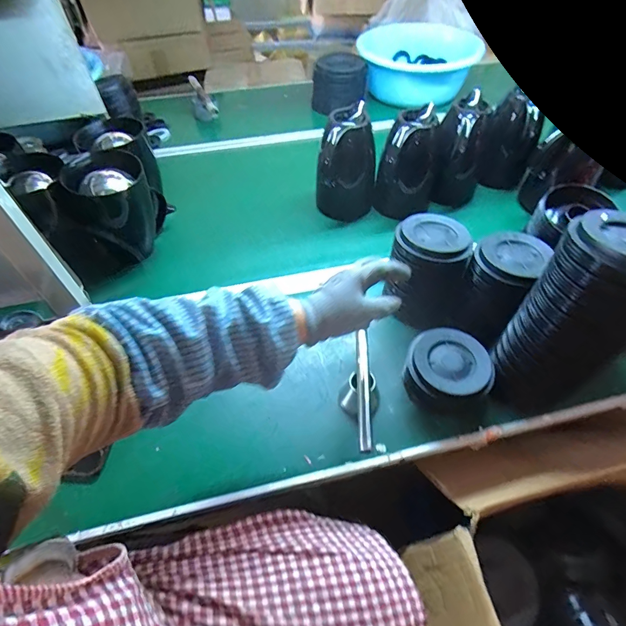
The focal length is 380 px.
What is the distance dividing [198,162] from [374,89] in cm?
60.1

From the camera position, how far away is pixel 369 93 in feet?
3.835

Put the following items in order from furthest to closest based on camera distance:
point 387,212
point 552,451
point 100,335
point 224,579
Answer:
point 387,212 > point 552,451 > point 224,579 > point 100,335

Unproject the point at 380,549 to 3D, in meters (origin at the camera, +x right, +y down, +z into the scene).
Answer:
(0.072, 0.253, 0.404)

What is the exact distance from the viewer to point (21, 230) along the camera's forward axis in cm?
53.3

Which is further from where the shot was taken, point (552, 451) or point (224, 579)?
point (552, 451)

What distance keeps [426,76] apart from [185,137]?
2.488ft

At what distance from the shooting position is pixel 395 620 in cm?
35.0

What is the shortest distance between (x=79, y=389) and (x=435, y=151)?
0.744m

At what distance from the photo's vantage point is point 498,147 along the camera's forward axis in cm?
85.5

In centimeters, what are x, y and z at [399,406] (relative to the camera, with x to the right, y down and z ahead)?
(13.4, 14.5, 58.7)

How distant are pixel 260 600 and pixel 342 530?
11.9 cm

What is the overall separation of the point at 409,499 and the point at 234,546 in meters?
0.729

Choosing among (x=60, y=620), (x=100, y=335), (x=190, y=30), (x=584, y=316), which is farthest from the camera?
(x=190, y=30)

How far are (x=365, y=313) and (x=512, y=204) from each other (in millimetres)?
664

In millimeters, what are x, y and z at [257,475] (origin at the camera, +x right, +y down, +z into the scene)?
(-76, 224, 521)

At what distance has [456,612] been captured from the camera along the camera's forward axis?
476 mm

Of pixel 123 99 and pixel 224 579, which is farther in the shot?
pixel 123 99

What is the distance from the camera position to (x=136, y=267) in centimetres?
84.1

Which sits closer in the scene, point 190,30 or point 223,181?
point 223,181

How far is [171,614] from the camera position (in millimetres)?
344

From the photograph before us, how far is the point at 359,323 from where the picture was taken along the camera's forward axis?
0.439 meters

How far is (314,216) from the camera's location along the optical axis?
0.857 metres
